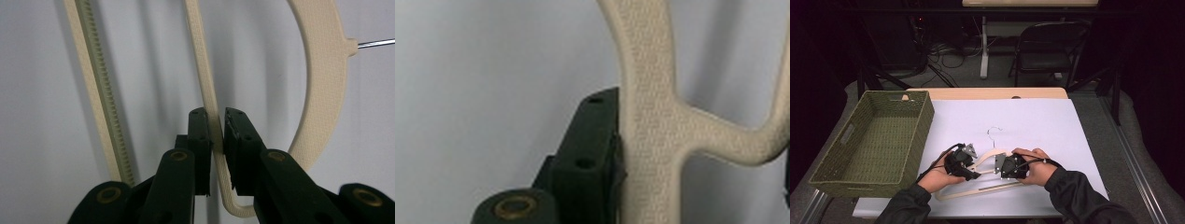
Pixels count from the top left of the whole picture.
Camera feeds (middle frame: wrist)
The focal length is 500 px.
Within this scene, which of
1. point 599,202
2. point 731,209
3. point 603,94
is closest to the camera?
point 599,202

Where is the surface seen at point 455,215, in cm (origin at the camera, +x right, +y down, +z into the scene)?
(-3.2, 2.5, 12.5)

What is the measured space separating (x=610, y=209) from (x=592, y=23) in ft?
0.221

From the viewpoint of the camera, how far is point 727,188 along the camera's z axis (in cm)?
12.1

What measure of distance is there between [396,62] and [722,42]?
0.083 m

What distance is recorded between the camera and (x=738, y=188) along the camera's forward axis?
12.0 cm

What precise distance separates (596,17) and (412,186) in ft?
0.203

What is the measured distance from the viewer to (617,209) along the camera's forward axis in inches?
3.27

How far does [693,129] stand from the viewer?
0.088 meters

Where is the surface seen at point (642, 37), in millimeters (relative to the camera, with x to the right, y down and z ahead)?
(9, -13, 86)

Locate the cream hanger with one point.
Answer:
(647, 85)

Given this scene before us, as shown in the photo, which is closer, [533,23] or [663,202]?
[663,202]

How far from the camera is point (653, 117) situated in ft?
0.286

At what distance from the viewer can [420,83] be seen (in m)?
0.133

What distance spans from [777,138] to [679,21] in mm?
50

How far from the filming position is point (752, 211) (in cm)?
12.1

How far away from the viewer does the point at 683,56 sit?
0.427 feet

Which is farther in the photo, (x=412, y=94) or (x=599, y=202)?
(x=412, y=94)
